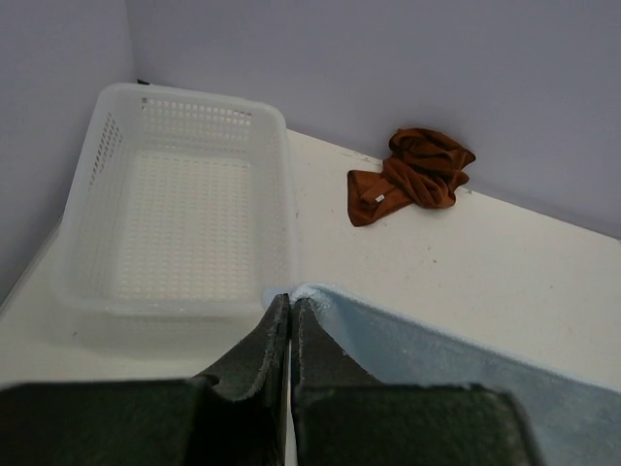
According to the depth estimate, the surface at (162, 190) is 58.2 cm from the camera.
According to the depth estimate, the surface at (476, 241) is 71.8 cm from the camera.
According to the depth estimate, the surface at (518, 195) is 81.6 cm from the camera.
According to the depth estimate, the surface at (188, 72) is 67.7 cm from the camera.
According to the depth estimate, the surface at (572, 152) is 71.1 cm from the camera.
